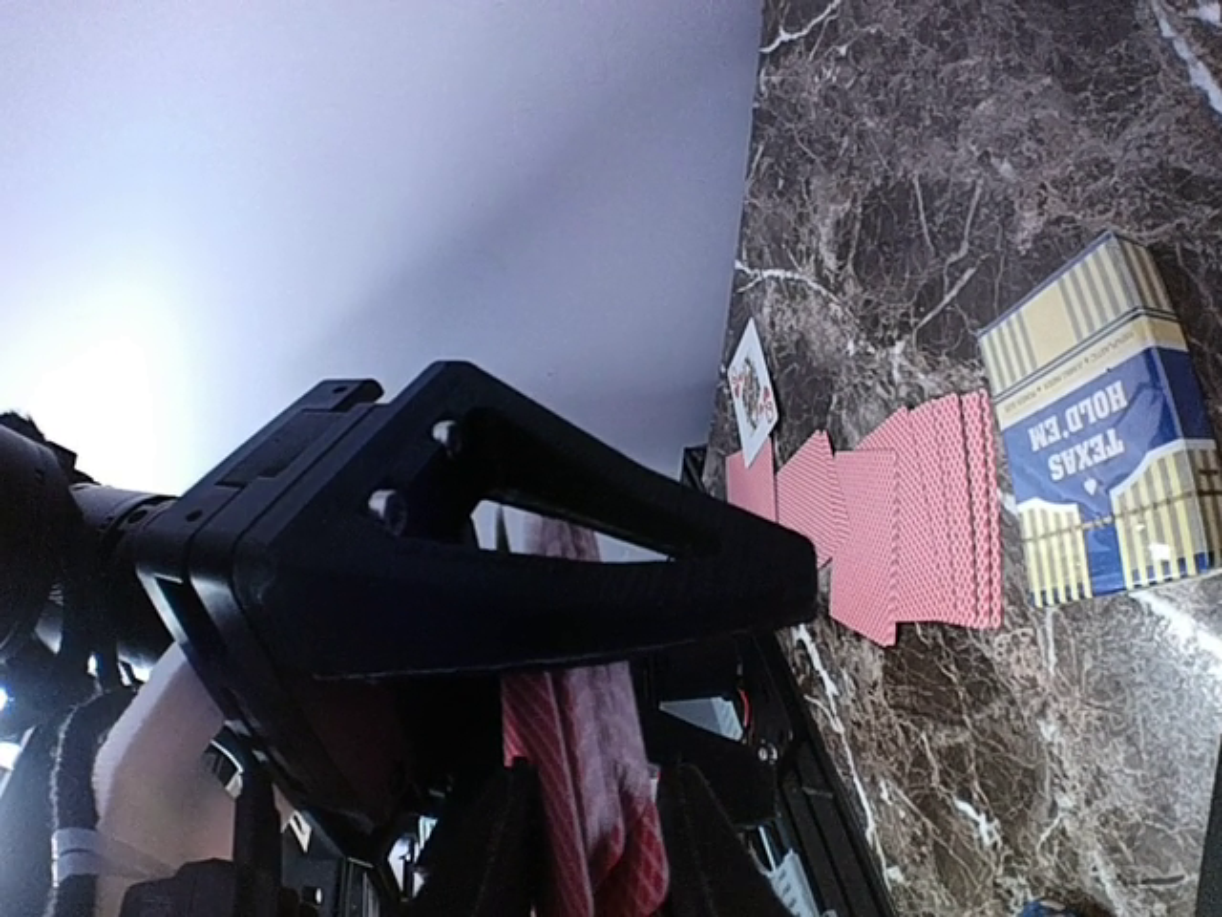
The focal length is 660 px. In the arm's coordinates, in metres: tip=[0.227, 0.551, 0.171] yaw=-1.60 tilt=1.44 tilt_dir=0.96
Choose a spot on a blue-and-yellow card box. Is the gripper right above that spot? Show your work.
Blue-and-yellow card box: pixel (1096, 390)
Going straight down, the gripper lands at: (596, 791)
Error right in the picture ≈ -0.014 m, after correcting for the viewing angle (in raw pixels, the point is right of the landing spot)
Error up in the picture ≈ 0.075 m
Picture right, in the arm's axes = (cos(yaw), sin(yaw)) = (cos(-1.60), sin(-1.60)) = (-0.029, -1.000)
Picture up, in the arm's axes = (-sin(yaw), cos(yaw)) = (1.000, -0.029)
Move = error right × picture right + error up × picture up = -0.014 × (-0.029, -1.000) + 0.075 × (1.000, -0.029) = (0.075, 0.012) m
Goal = tip + move = (0.227, 0.551) + (0.075, 0.012) = (0.302, 0.563) m
Distance to move = √(0.075² + 0.012²) = 0.076 m
Lined up (within 0.02 m)? 0.076 ≥ 0.02, so no
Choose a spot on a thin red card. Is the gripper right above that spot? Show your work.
Thin red card: pixel (808, 486)
Going straight down, the gripper lands at: (596, 791)
Error right in the picture ≈ -0.239 m, after correcting for the viewing angle (in raw pixels, the point is right of the landing spot)
Error up in the picture ≈ 0.071 m
Picture right, in the arm's axes = (cos(yaw), sin(yaw)) = (cos(-1.60), sin(-1.60)) = (-0.029, -1.000)
Picture up, in the arm's axes = (-sin(yaw), cos(yaw)) = (1.000, -0.029)
Move = error right × picture right + error up × picture up = -0.239 × (-0.029, -1.000) + 0.071 × (1.000, -0.029) = (0.078, 0.237) m
Goal = tip + move = (0.227, 0.551) + (0.078, 0.237) = (0.305, 0.788) m
Distance to move = √(0.078² + 0.237²) = 0.250 m
Lined up (within 0.02 m)? 0.250 ≥ 0.02, so no
